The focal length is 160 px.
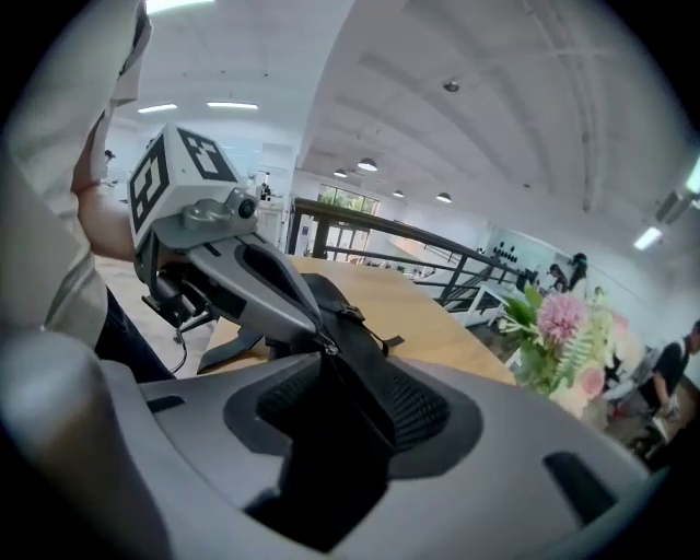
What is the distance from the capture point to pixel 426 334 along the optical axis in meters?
0.471

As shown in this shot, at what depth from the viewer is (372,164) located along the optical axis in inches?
150.76

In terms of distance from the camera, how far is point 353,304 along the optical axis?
52.3cm

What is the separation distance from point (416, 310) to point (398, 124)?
4.796 meters

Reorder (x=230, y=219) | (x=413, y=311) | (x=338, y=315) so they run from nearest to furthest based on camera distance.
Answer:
(x=230, y=219)
(x=338, y=315)
(x=413, y=311)

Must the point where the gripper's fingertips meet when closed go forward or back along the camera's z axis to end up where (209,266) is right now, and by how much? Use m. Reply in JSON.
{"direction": "back", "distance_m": 0.023}

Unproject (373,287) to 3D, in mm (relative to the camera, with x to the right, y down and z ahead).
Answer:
(91, 50, 680)

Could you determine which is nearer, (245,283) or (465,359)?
(245,283)

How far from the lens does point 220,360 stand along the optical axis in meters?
0.222

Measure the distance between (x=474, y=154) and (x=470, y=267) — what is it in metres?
3.226

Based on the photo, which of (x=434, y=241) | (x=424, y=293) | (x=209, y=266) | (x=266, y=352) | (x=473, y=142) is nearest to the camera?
(x=209, y=266)

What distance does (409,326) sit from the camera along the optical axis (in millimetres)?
489

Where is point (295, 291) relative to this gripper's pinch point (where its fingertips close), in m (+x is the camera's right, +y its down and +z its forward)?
(-0.040, -0.039, 0.029)

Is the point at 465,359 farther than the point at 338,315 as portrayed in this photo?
Yes

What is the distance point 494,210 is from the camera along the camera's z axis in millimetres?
4485

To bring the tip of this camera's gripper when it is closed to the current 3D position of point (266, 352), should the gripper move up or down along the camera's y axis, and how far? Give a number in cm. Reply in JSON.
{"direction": "down", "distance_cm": 9.3}

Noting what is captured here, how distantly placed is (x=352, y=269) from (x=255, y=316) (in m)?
0.702

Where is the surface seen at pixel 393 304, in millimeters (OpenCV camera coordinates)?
(152, 108, 588)

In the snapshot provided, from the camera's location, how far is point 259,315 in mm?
99

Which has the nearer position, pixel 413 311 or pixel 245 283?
pixel 245 283

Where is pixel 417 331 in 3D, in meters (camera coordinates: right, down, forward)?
(0.202, 0.175, 0.473)

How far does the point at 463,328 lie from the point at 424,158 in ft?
19.112

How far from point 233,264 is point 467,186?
7.268m

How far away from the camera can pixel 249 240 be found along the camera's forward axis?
0.137 metres

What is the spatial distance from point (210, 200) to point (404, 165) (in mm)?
6738

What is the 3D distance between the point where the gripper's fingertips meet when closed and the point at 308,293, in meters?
0.062

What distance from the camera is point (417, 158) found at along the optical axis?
4.514 m
